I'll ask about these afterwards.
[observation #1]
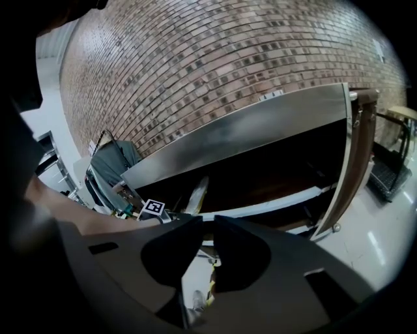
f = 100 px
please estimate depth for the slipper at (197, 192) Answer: 49.3 cm from the camera.
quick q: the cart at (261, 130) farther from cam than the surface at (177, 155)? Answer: nope
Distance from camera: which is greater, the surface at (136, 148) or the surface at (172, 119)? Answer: I'd go with the surface at (136, 148).
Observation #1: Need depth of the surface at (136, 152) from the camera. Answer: 87.0 cm.
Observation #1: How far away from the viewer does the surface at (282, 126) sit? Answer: Approximately 14.9 cm.
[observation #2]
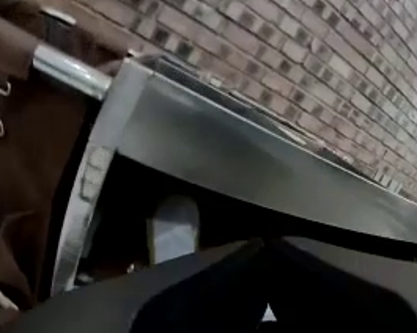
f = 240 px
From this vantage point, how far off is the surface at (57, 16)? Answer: The depth is 46.8 cm.
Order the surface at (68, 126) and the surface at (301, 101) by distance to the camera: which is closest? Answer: Should be the surface at (68, 126).
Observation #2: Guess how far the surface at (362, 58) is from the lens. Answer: I'd estimate 69.2 cm.
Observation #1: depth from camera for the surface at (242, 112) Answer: It's roughly 15.4 cm from the lens.
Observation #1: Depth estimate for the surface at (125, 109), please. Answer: 68.7 cm or so.
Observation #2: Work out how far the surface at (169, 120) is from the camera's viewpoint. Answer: Depth: 20.8 cm.
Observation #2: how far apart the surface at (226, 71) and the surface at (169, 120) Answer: Straight line: 53.2 cm.
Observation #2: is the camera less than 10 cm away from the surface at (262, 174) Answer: nope
